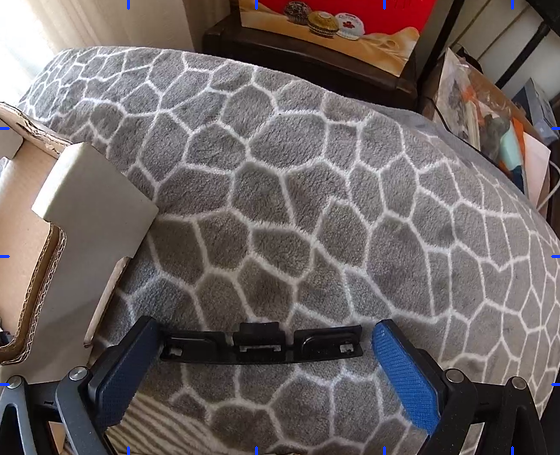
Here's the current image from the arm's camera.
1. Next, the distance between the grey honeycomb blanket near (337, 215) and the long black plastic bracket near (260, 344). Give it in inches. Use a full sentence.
Between the grey honeycomb blanket near (337, 215) and the long black plastic bracket near (260, 344), the distance is 2.7 inches.
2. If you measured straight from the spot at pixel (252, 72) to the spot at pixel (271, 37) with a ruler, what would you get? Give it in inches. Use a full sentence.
The straight-line distance between the spot at pixel (252, 72) and the spot at pixel (271, 37) is 14.8 inches.
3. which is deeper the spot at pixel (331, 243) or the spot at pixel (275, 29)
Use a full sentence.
Between the spot at pixel (331, 243) and the spot at pixel (275, 29), the object deeper in the scene is the spot at pixel (275, 29).
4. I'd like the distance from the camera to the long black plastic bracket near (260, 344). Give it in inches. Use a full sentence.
The photo places the long black plastic bracket near (260, 344) at a depth of 4.1 inches.
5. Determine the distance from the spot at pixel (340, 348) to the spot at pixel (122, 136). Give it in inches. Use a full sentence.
Measured in 3D, the distance from the spot at pixel (340, 348) to the spot at pixel (122, 136) is 6.5 inches.
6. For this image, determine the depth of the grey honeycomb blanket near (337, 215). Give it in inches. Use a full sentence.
From where the picture was taken, the grey honeycomb blanket near (337, 215) is about 4.8 inches away.
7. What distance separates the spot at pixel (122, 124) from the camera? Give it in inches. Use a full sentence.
The spot at pixel (122, 124) sits 5.3 inches from the camera.
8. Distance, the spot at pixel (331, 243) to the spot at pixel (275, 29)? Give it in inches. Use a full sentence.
The spot at pixel (275, 29) lies at a distance from the spot at pixel (331, 243) of about 18.9 inches.
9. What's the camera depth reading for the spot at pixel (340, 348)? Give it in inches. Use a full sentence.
The distance from the camera to the spot at pixel (340, 348) is 4.1 inches.
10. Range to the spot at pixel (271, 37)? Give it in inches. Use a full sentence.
Measured from the camera, the spot at pixel (271, 37) is 16.1 inches away.
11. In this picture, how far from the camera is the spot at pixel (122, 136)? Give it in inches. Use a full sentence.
From the lens, the spot at pixel (122, 136) is about 5.2 inches away.
